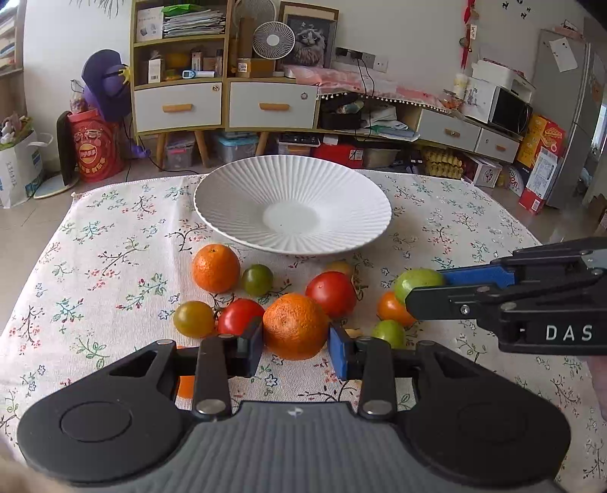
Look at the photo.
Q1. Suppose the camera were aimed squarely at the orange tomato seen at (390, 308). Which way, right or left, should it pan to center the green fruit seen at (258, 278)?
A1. left

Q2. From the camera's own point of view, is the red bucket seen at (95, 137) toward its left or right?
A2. left

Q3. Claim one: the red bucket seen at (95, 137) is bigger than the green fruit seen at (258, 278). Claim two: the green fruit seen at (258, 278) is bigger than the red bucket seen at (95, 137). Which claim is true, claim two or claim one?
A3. claim one

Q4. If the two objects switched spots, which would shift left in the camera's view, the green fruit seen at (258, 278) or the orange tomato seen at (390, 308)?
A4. the orange tomato

